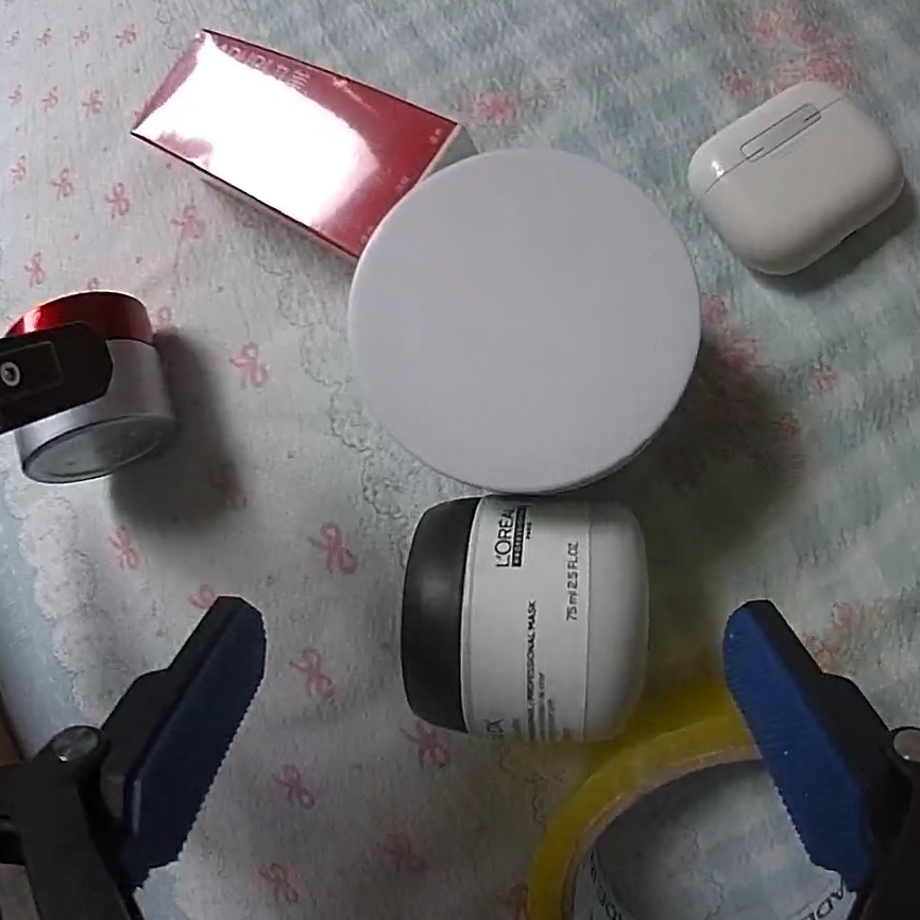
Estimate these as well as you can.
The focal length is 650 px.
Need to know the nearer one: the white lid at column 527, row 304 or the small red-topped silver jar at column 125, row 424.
white lid
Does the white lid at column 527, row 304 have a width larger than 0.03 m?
yes
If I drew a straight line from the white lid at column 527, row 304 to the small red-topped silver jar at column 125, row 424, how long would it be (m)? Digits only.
0.120
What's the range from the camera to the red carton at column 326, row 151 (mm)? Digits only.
149
